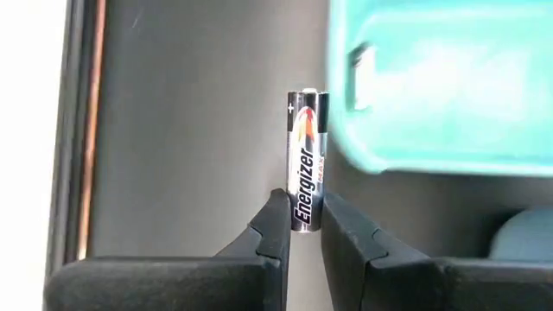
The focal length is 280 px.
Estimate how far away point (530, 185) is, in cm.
21.5
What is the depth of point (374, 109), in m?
0.230
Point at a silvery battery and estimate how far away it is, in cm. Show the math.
Location: (308, 102)
Opposite edges: (287, 160), (324, 160)
Span in pixels = 324 − 287 = 37 px
Physical span ≈ 1.3 cm
Distance = focal length × physical span ÷ span in pixels = 280 × 1.3 ÷ 37 = 9.8 cm
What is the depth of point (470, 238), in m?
0.221
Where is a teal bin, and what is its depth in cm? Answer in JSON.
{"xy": [441, 64], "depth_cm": 22.5}
